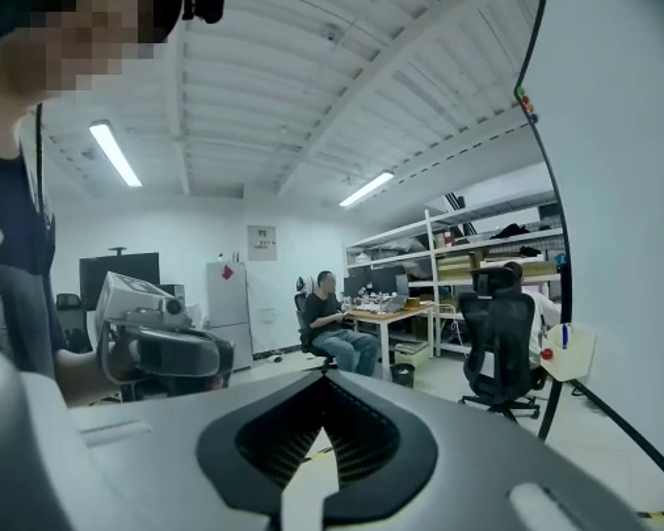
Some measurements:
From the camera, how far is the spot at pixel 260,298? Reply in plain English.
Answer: The spot at pixel 260,298 lies at roughly 114.5 inches from the camera.
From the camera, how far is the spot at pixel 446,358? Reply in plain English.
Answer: The spot at pixel 446,358 lies at roughly 86.7 inches from the camera.
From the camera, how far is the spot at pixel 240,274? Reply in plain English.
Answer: The spot at pixel 240,274 lies at roughly 98.1 inches from the camera.
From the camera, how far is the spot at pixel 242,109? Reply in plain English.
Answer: The spot at pixel 242,109 lies at roughly 62.1 inches from the camera.
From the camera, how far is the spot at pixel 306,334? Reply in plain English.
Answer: The spot at pixel 306,334 lies at roughly 78.9 inches from the camera.
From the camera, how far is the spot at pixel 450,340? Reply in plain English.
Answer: The spot at pixel 450,340 lies at roughly 91.7 inches from the camera.
